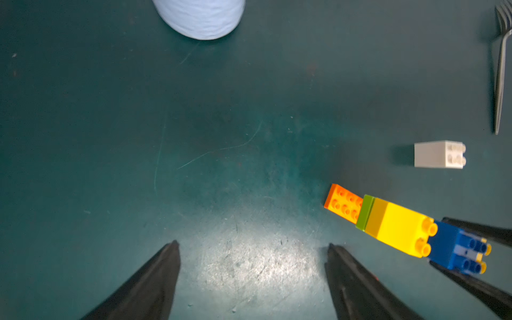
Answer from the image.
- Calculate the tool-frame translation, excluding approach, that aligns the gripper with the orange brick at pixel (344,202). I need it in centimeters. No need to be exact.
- Right 11cm, down 6cm
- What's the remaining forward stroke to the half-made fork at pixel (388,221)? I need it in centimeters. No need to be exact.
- About 4cm
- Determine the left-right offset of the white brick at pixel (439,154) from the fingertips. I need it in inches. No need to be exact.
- Right 10in
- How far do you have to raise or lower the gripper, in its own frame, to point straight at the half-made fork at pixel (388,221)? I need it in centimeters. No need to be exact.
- Down 2cm
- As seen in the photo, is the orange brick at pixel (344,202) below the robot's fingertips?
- No
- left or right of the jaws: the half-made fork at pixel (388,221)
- Right
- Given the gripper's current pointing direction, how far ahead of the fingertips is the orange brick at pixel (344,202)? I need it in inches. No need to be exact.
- About 4in
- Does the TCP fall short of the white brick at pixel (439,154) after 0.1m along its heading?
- Yes
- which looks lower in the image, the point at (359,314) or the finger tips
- The point at (359,314)
